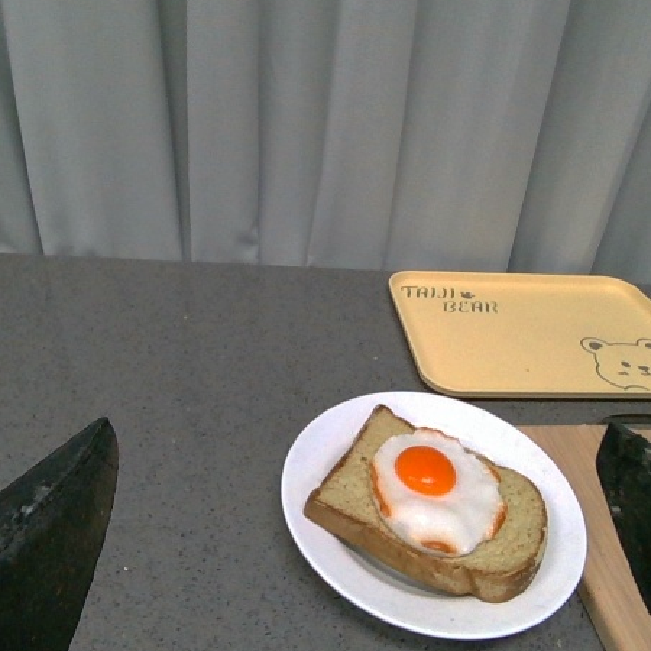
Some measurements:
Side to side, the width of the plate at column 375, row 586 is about 20 centimeters.
